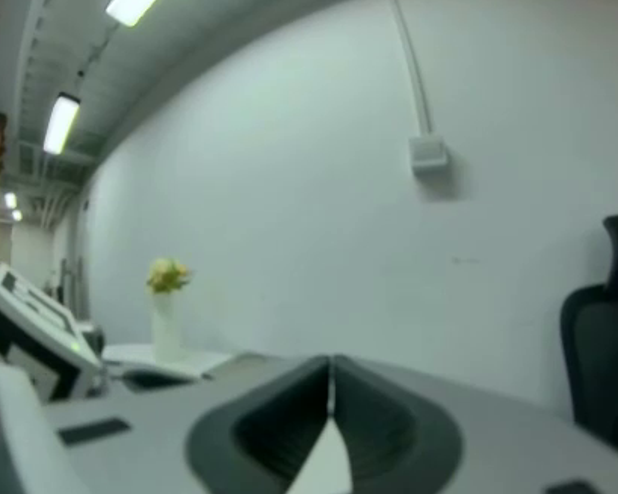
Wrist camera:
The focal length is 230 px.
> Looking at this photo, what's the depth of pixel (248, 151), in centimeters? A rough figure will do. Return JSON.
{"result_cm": 84}
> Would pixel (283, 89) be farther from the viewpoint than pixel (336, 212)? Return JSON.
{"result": true}
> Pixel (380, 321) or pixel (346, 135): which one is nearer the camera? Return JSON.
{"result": "pixel (380, 321)"}
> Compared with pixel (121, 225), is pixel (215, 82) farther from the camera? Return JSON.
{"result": false}
